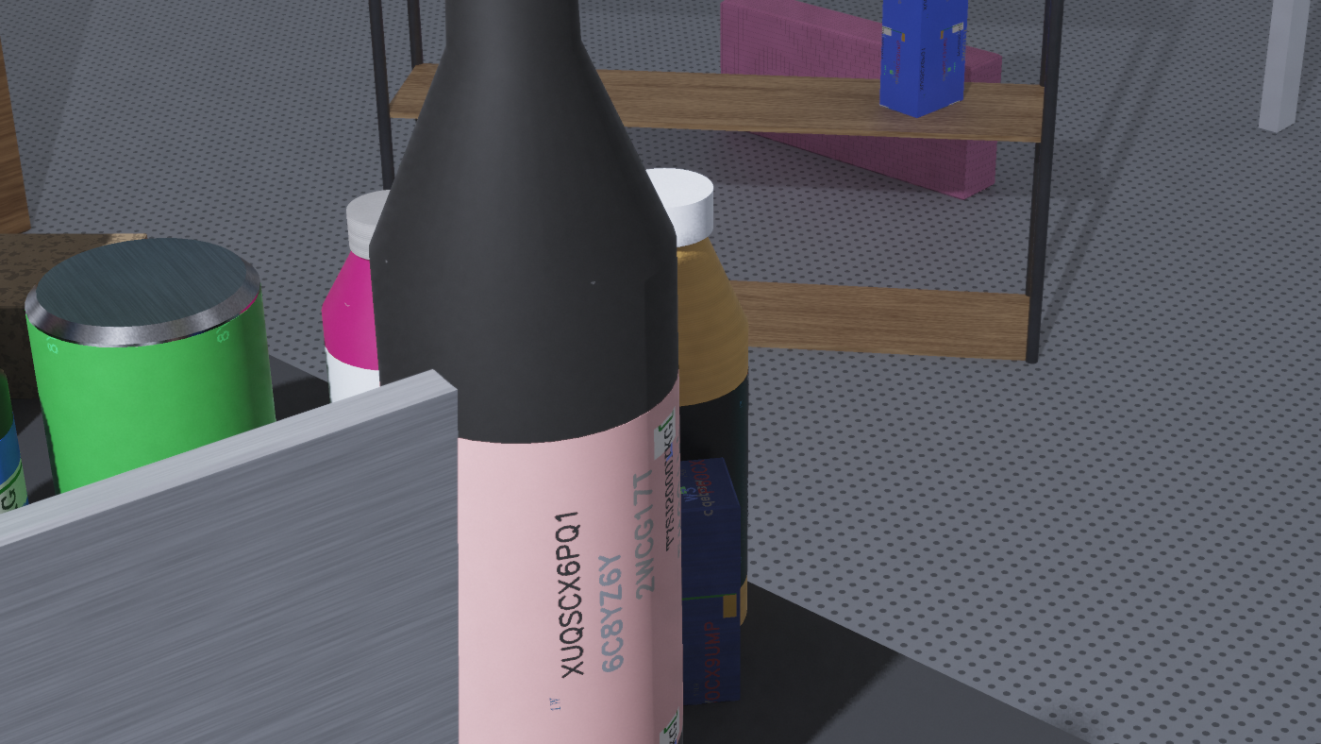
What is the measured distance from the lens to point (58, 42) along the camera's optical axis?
3849mm

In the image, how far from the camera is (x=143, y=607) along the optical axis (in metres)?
0.385

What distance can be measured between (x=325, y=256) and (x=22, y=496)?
237.3 cm

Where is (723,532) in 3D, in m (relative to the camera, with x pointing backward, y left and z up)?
(-0.660, -0.019, -0.048)

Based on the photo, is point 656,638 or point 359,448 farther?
point 656,638

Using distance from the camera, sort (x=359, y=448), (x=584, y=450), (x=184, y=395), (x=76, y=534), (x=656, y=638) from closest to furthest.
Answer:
(x=76, y=534) < (x=359, y=448) < (x=584, y=450) < (x=656, y=638) < (x=184, y=395)

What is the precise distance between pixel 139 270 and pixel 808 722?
0.258 m

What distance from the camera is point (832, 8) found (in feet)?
12.954

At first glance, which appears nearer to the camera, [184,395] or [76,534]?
[76,534]

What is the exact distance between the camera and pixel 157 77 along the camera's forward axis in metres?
3.688

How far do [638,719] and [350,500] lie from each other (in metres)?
0.199

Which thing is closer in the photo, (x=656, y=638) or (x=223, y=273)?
(x=656, y=638)

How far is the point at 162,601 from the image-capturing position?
38.7 cm

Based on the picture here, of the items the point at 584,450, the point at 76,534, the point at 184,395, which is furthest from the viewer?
the point at 184,395

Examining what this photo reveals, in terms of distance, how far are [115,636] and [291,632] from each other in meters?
0.036

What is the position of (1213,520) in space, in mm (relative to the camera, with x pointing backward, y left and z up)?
(-2413, -601, -161)

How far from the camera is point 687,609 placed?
67.1cm

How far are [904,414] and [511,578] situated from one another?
2108 millimetres

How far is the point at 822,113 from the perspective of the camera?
8.820 ft

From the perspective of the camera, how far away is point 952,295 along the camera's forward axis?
289.9cm

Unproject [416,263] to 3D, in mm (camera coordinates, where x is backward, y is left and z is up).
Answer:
(-522, 57, 25)

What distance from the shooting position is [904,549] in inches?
93.30

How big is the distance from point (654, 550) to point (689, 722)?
132mm
